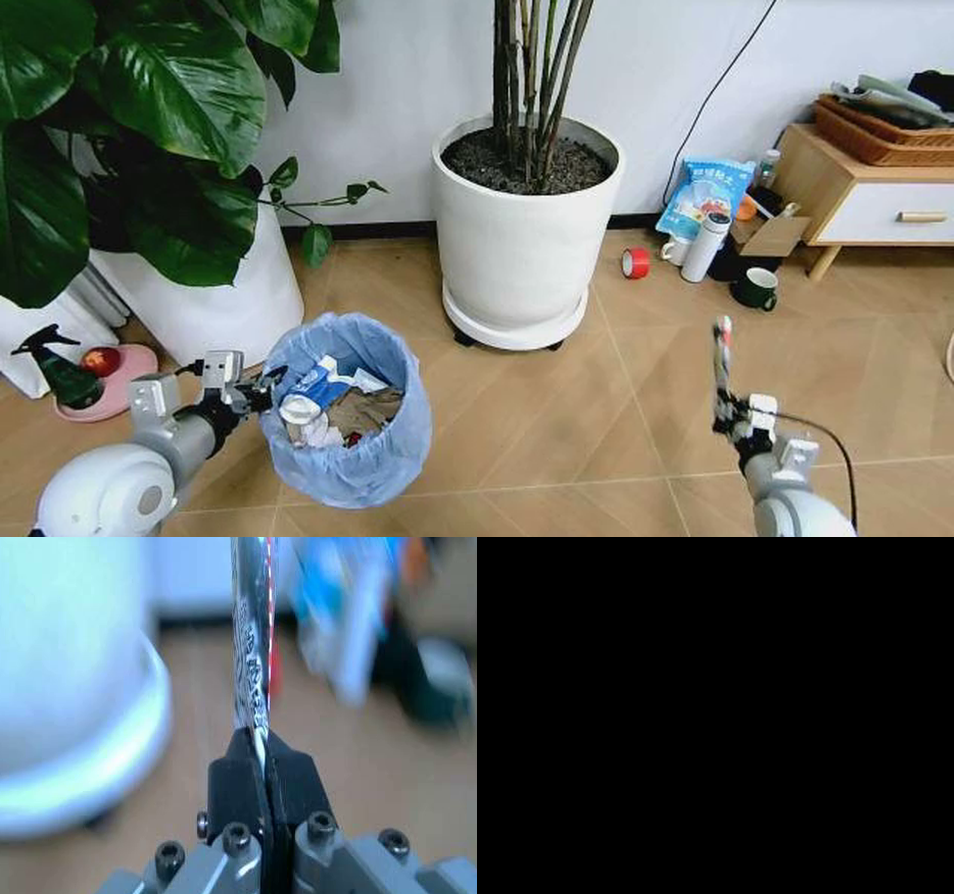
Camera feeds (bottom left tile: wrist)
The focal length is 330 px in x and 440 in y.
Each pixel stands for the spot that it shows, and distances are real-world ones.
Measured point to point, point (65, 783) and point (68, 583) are 7.3 in apart.
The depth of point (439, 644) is 26.7 in.
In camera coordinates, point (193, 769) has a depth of 23.0 in.
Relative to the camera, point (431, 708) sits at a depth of 24.8 in.
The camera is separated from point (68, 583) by 12.7 in.
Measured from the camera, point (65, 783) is 15.6 in away.
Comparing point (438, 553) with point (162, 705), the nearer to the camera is point (162, 705).
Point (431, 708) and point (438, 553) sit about 11.8 in from each other.
